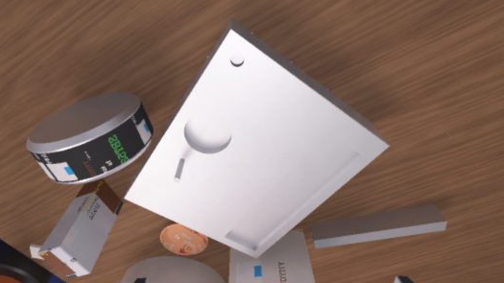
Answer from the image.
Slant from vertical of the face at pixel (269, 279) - 0 deg
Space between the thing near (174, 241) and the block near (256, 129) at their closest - 2.3 centimetres
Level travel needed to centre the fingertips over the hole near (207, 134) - 3.9 centimetres
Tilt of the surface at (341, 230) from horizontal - 90 deg
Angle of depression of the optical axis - 58 deg
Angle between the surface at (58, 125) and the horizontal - 90 deg
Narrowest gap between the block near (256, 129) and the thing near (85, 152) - 0.6 centimetres
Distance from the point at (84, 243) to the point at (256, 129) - 18.1 centimetres
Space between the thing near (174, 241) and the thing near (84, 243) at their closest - 5.3 centimetres
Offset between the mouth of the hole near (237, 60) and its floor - 0.7 centimetres
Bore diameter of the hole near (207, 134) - 3.8 centimetres
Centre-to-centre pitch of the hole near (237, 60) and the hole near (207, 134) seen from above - 6.2 centimetres
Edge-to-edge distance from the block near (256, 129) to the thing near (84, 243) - 3.6 centimetres
